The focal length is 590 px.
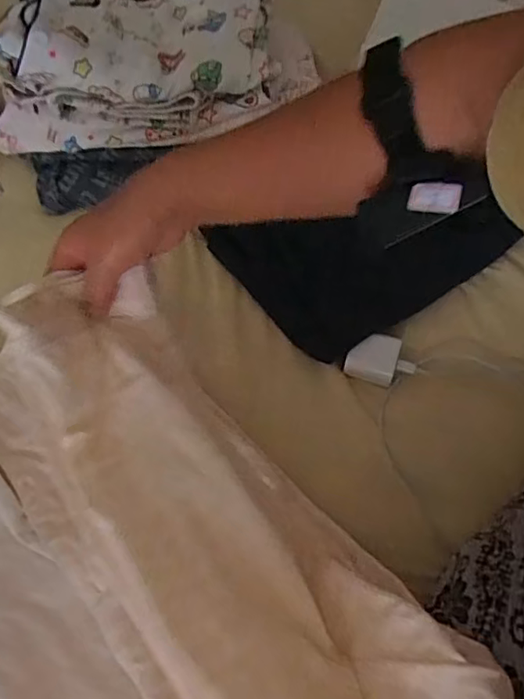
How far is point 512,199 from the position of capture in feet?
0.816

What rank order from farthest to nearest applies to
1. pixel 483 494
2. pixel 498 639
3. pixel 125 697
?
pixel 483 494 > pixel 125 697 > pixel 498 639

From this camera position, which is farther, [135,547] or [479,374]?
[479,374]

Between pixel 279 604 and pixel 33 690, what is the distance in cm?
17.6

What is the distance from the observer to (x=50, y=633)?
0.412 m

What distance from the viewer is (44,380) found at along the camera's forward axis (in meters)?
0.389

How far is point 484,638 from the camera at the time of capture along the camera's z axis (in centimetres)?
34.6

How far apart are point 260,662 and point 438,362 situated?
11.99 inches

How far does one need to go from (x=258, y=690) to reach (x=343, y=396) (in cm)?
26.8

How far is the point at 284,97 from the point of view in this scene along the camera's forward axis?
1.966 ft

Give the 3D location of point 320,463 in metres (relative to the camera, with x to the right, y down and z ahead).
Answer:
(0.048, 0.093, 0.502)

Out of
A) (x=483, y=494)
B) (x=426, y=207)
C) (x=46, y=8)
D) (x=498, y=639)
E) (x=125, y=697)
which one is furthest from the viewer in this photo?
(x=46, y=8)

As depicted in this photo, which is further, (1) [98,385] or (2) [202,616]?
(1) [98,385]

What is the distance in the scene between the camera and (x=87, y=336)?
1.393ft

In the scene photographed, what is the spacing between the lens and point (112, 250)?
40.7 cm

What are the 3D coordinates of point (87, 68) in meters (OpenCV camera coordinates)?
(-0.165, -0.266, 0.532)

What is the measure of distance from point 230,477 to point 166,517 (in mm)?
48

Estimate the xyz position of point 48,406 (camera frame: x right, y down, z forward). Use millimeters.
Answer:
(-142, 38, 390)

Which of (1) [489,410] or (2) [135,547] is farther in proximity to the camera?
(1) [489,410]

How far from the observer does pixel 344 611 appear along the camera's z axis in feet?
1.184

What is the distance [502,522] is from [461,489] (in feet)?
0.255

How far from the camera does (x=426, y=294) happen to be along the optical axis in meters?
0.585

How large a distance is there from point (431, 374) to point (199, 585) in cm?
28.4
